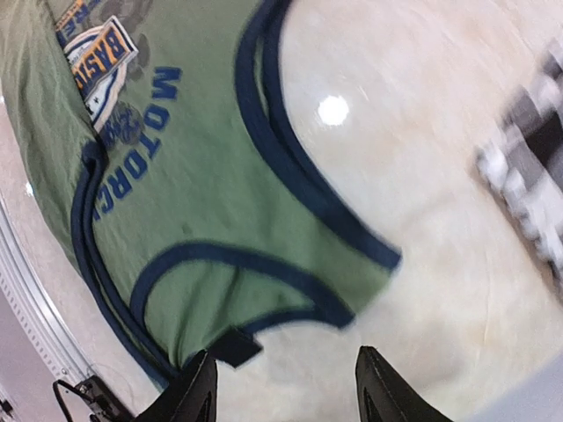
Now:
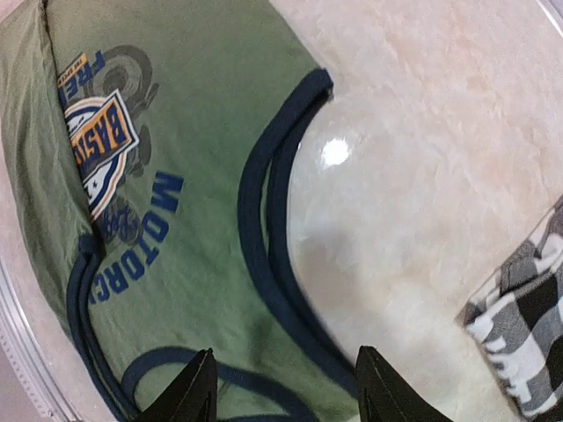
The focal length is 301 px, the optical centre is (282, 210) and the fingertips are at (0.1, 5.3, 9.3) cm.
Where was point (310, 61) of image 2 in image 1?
out of view
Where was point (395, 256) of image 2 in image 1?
[394, 109]
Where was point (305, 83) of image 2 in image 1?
out of view
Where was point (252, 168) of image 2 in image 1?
[244, 42]
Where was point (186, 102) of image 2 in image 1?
[179, 8]
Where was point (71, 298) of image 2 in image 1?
[76, 220]
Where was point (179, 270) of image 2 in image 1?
[181, 153]
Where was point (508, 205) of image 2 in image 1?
[493, 57]
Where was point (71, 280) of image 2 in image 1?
[75, 199]
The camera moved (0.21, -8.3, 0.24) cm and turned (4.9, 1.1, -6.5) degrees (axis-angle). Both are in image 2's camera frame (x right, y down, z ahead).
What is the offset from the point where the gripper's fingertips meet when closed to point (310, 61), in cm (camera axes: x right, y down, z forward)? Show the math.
Same point in image 1: out of view, so can't triangulate
Depth by eye ≈ 21.1 cm
Right of the camera ≈ 2.1 cm
Down from the camera ≈ -11.4 cm
Offset = (right, down, depth) - fingertips = (2.1, -11.4, 21.1) - (0.1, 5.3, 9.3) = (2.0, -16.7, 11.8) cm
Would closing now pinch that exact spot? no
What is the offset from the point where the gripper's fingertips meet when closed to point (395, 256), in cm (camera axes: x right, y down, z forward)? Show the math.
Same point in image 1: (394, 109)
Lens distortion: too large to triangulate
Depth by eye ≈ 20.7 cm
Right of the camera ≈ 8.2 cm
Down from the camera ≈ 3.4 cm
Offset = (right, down, depth) - fingertips = (8.2, 3.4, 20.7) - (0.1, 5.3, 9.3) = (8.1, -1.9, 11.4) cm
Would closing now pinch that exact spot? no
